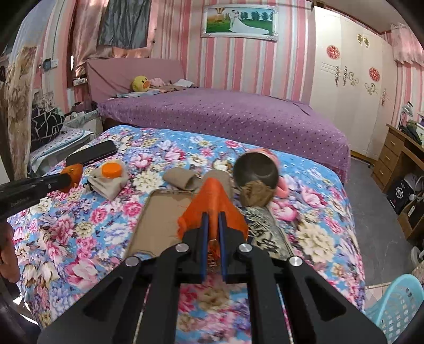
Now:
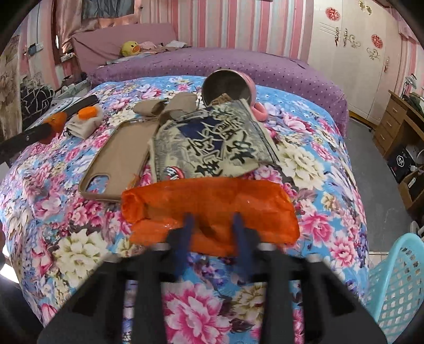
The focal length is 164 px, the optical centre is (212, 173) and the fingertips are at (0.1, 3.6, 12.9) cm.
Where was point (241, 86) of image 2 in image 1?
[269, 169]
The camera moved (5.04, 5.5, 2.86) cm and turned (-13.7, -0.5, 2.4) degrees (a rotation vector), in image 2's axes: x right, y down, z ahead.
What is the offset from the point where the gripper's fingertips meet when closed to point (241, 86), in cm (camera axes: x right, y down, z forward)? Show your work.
In image 1: (269, 169)
Lens distortion: too large to triangulate
Estimated depth ~ 20.6 cm
Right of the camera ~ 4.1 cm
Down from the camera ~ -12.3 cm
From the fingertips = (right, down, depth) - fingertips = (4.1, -12.3, 20.6) - (0.1, 3.6, 12.9) = (4.0, -15.9, 7.7) cm
Is that point where the fingertips would close? no
